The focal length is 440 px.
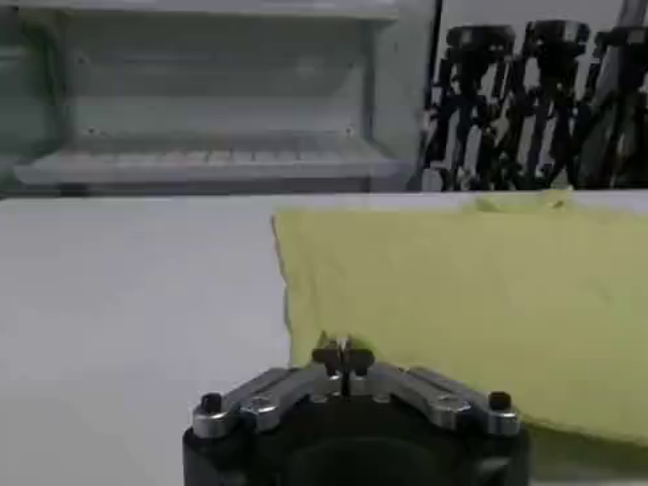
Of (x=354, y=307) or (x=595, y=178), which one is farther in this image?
(x=595, y=178)

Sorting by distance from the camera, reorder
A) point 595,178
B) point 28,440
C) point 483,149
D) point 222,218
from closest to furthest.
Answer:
point 28,440
point 222,218
point 483,149
point 595,178

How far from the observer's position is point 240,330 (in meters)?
0.333

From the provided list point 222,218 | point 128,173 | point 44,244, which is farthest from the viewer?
point 128,173

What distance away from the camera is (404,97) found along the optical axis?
3.546 feet

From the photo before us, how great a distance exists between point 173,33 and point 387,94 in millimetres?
635

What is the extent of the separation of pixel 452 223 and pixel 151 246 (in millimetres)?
359

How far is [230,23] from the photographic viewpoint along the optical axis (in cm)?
125.4

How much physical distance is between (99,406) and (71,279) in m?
0.180

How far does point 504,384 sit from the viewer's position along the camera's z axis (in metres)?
0.281

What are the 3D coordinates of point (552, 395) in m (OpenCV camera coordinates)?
(0.144, 0.096, 0.274)

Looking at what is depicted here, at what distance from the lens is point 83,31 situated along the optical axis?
1.200 meters

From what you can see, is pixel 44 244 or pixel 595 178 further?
pixel 595 178

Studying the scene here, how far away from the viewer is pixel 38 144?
1.129 meters

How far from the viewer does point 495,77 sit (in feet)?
3.670

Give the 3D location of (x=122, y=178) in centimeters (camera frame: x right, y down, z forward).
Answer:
(-47.8, -15.1, 102.0)

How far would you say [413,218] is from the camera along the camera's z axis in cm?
56.3

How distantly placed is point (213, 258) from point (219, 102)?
1.014 metres

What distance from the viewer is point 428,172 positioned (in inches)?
56.29

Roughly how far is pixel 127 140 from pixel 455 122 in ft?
3.101

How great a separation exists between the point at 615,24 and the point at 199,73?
1.560m

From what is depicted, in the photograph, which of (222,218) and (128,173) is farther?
(128,173)

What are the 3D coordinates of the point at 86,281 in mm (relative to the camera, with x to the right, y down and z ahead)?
(-216, 35, 390)
